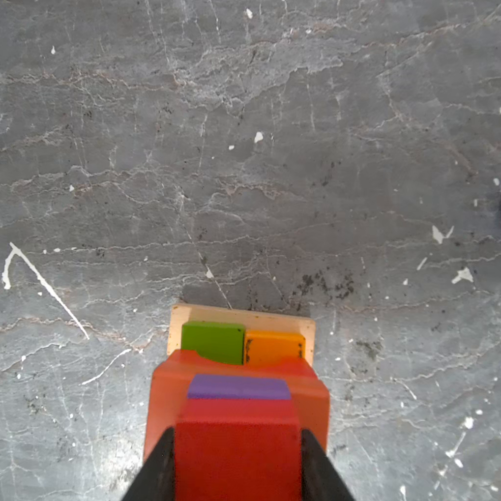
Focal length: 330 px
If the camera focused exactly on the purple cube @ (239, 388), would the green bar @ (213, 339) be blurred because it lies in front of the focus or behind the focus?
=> behind the focus
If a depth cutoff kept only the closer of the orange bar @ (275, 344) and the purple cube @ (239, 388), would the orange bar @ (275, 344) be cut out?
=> yes
